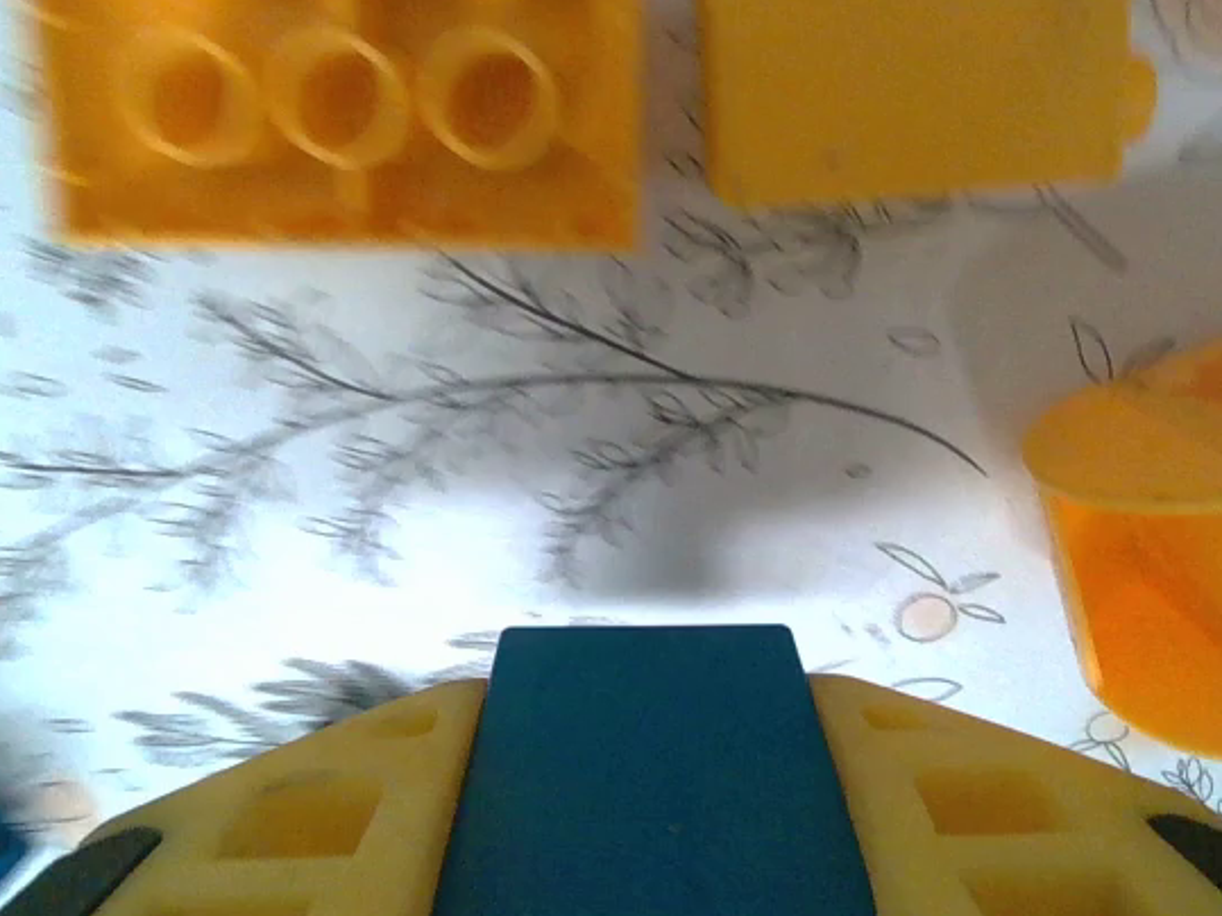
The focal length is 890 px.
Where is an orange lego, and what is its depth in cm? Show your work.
Pixel: (352, 91)
Edges: (48, 90), (640, 90)
Apparent size = 640 - 48 = 592 px
Physical size ≈ 6.2 cm
Depth = focal length × physical size / apparent size = 890 × 6.2 / 592 = 9.3 cm
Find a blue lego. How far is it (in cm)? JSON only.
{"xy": [649, 790], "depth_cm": 7.7}
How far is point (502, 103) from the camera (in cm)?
9.5
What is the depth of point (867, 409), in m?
0.12
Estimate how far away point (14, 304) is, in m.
0.12
